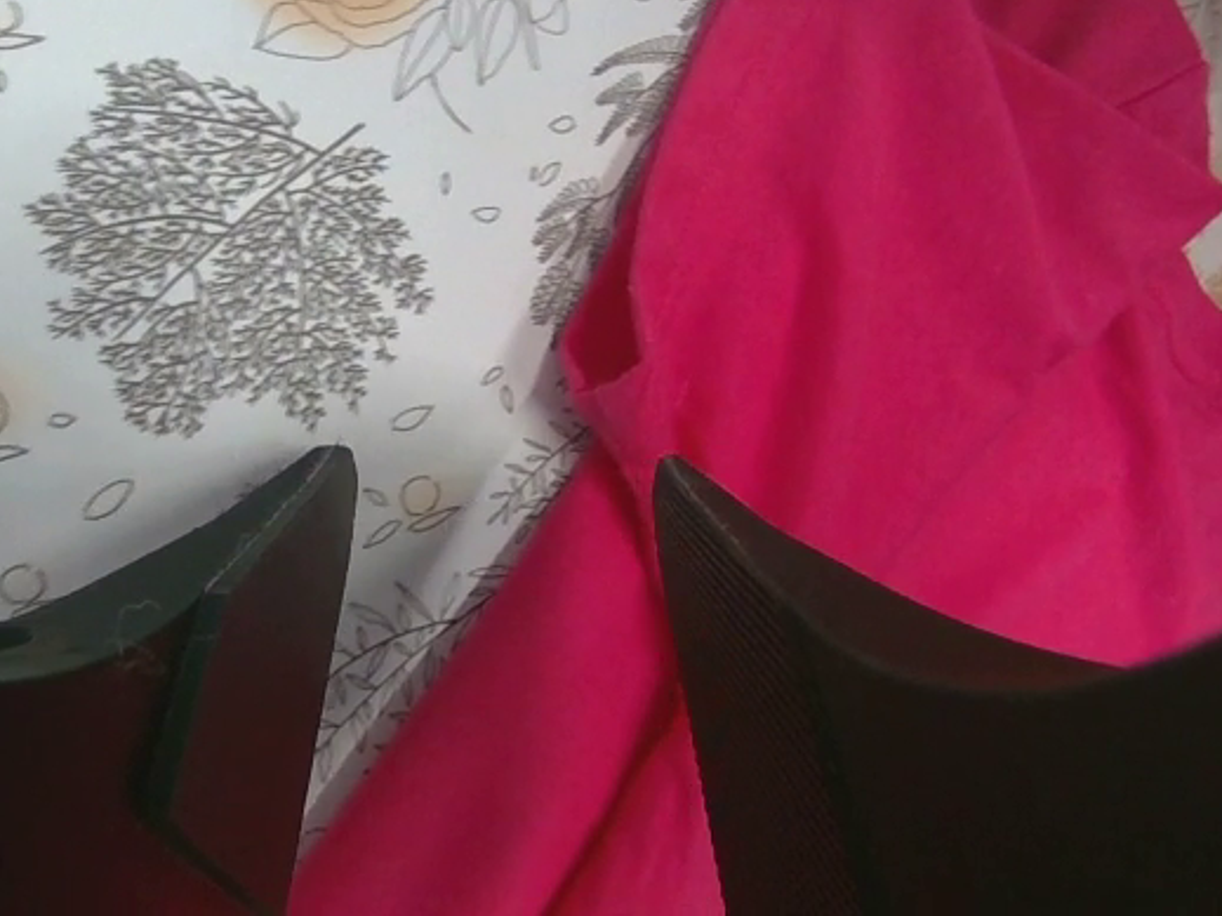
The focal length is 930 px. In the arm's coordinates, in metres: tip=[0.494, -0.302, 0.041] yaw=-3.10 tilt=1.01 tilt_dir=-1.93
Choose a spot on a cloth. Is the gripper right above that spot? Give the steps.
Cloth: pixel (891, 281)
Where the gripper would land: (437, 460)
Error right in the picture ≈ 0.111 m
Error up in the picture ≈ 0.037 m
Picture right, in the arm's axes = (cos(yaw), sin(yaw)) = (cos(-3.10), sin(-3.10)) = (-0.999, -0.042)
Picture up, in the arm's axes = (-sin(yaw), cos(yaw)) = (0.042, -0.999)
Move = error right * picture right + error up * picture up = 0.111 * (-0.999, -0.042) + 0.037 * (0.042, -0.999) = (-0.109, -0.042) m
Goal = tip + move = (0.494, -0.302) + (-0.109, -0.042) = (0.385, -0.344) m
Distance to move = sqrt((-0.109)^2 + (-0.042)^2) = 0.117 m
Lined up (within 0.02 m)? 0.117 >= 0.02, so no
